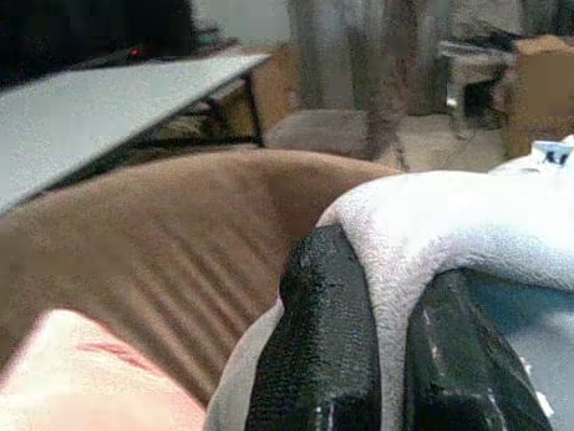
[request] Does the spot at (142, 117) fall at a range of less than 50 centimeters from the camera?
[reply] no
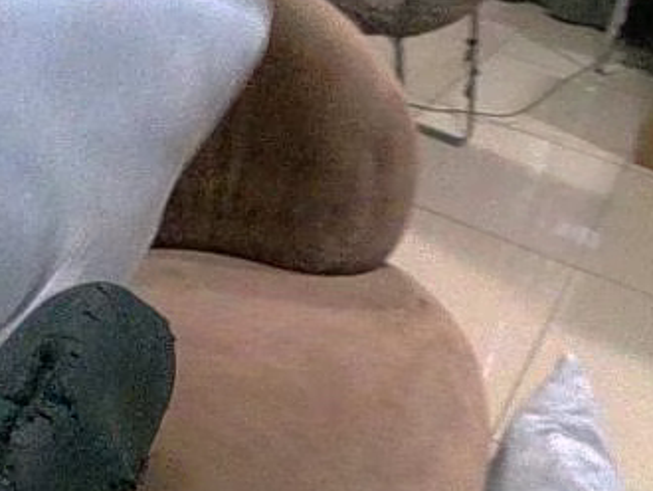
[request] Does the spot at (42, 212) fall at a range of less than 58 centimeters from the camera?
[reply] yes
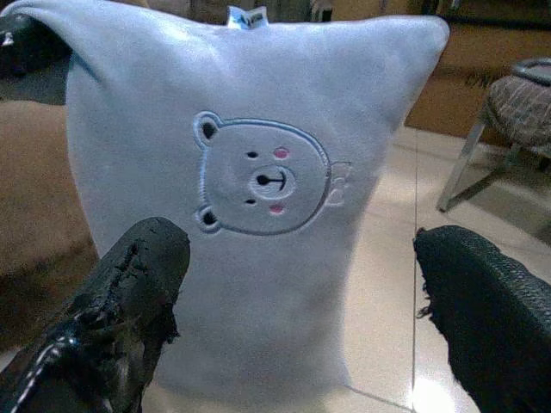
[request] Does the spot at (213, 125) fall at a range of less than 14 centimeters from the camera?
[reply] no
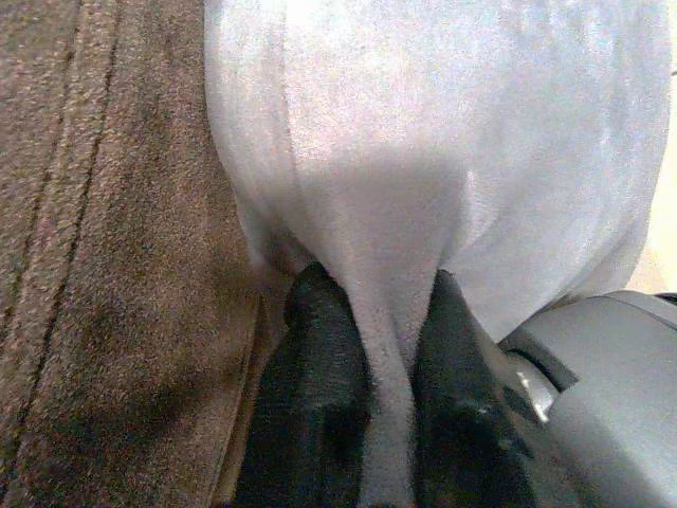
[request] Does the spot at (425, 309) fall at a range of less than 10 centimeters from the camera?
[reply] yes
